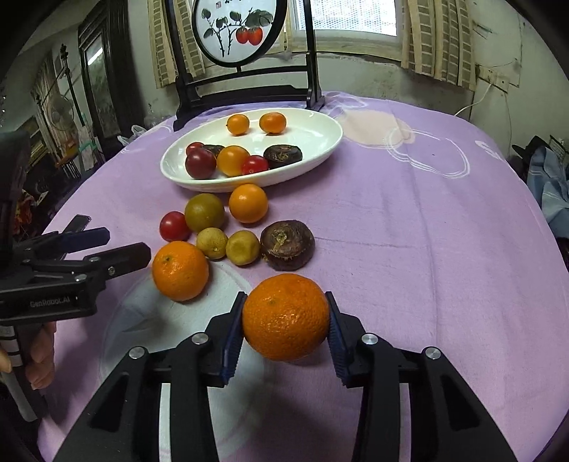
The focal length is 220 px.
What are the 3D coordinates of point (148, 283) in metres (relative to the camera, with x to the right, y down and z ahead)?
(-0.124, 0.037, 0.168)

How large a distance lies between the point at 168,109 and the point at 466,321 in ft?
5.602

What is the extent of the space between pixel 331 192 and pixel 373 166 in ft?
0.262

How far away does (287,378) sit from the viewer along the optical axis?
0.114 m

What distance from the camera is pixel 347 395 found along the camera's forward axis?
103mm

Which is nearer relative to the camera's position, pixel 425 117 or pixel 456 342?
pixel 456 342

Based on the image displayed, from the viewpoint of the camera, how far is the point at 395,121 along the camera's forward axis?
0.321 m

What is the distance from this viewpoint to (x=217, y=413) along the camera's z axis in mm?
100

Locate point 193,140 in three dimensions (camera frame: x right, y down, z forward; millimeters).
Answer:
(-155, -173, 319)

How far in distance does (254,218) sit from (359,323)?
129 mm

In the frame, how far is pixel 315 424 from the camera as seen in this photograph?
0.305 ft

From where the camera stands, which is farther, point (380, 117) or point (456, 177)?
point (380, 117)

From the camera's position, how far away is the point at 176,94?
3.442ft

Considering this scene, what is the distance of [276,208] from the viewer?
8.36 inches

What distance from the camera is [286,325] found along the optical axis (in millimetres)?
87

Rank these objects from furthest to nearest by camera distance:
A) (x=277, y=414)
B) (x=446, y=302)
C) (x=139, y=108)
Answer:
(x=139, y=108)
(x=446, y=302)
(x=277, y=414)

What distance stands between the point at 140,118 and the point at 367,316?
1790 millimetres
